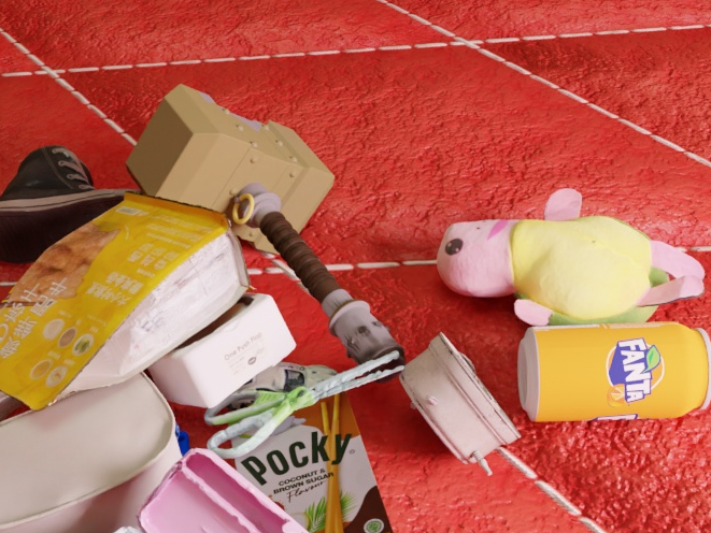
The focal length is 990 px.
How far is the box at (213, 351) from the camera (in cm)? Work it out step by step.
Edges: (167, 399), (281, 313)
True span ≈ 12.3 cm
Apparent span = √((281 − 167)² + (399 − 313)²) = 143 px
Depth = focal length × true span ÷ apparent span = 990 × 12.3 ÷ 143 = 85.2 cm
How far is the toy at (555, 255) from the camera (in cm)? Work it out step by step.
Edges: (436, 269), (704, 269)
True span ≈ 24.3 cm
Apparent span = 704 − 436 = 268 px
Depth = focal length × true span ÷ apparent span = 990 × 24.3 ÷ 268 = 89.8 cm
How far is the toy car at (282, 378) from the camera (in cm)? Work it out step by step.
Edges: (240, 389), (337, 371)
True span ≈ 8.7 cm
Apparent span = √((337 − 240)² + (389 − 371)²) = 99 px
Depth = focal length × true span ÷ apparent span = 990 × 8.7 ÷ 99 = 87.0 cm
